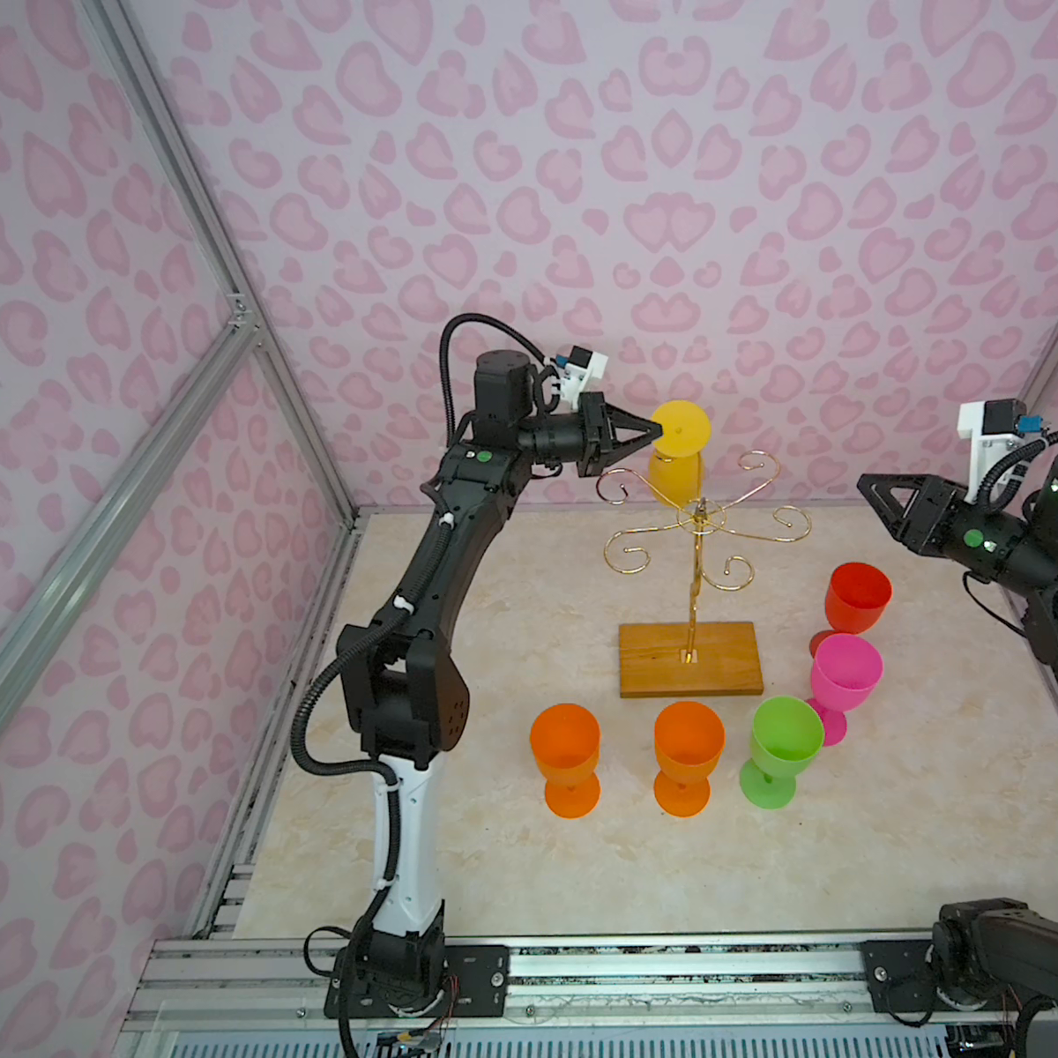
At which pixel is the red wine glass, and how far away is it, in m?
(856, 595), 0.916 m
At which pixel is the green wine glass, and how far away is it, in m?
(786, 738), 0.823 m
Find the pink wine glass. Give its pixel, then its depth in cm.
(845, 674), 82.0 cm
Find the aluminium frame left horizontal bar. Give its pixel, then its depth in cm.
(207, 380), 83.3 cm
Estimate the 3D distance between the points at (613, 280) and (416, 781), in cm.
71.5
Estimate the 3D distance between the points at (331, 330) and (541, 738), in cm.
68.2
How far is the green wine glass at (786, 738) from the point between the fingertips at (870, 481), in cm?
34.4
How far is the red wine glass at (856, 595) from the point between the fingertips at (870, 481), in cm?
29.5
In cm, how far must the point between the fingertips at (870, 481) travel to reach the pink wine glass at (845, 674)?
27.3
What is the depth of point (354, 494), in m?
1.243
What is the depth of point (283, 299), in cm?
94.9
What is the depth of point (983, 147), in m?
0.821
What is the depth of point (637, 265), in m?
0.927
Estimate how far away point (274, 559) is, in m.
1.049
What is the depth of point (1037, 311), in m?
0.976
